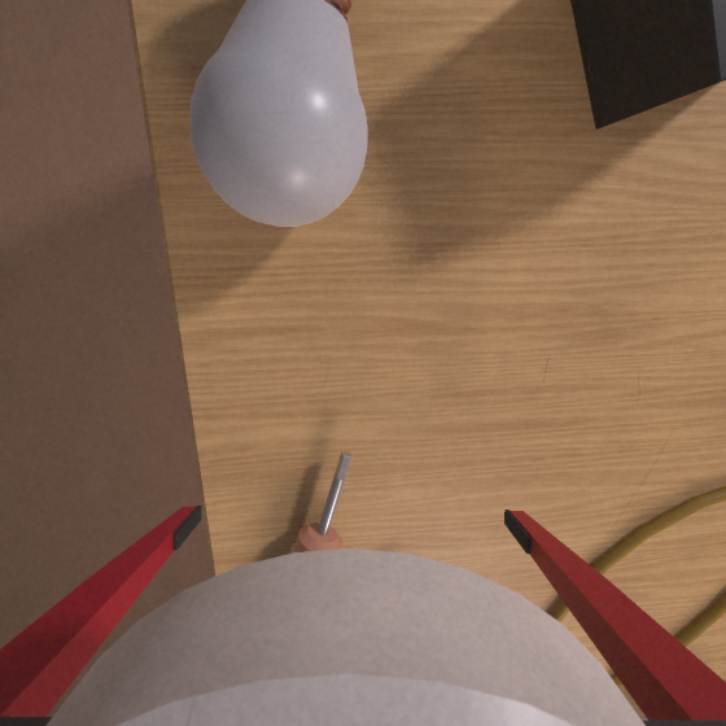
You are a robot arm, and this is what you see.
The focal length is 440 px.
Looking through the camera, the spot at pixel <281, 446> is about 6.9 inches away.
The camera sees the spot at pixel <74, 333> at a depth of 35.5 inches.
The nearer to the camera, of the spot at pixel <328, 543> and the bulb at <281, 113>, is the bulb at <281, 113>.
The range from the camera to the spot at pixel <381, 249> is 6.2 inches.
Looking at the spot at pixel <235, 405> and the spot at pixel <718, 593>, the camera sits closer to the spot at pixel <235, 405>.
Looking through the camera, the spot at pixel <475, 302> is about 6.6 inches away.
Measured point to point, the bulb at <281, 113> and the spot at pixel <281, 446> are 4.7 inches apart.
